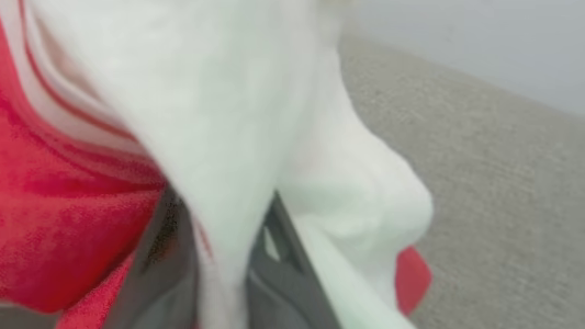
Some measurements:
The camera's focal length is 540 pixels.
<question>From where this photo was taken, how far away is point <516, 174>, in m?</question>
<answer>Somewhere near 0.274 meters.</answer>
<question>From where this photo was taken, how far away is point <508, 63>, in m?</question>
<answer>Somewhere near 0.473 meters.</answer>
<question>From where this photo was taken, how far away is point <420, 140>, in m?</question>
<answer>Somewhere near 0.281 meters.</answer>
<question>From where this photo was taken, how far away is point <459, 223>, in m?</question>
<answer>Somewhere near 0.240 meters.</answer>
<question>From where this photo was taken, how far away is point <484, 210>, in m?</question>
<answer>Somewhere near 0.250 meters.</answer>
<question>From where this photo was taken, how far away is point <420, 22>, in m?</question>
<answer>Somewhere near 0.487 meters.</answer>
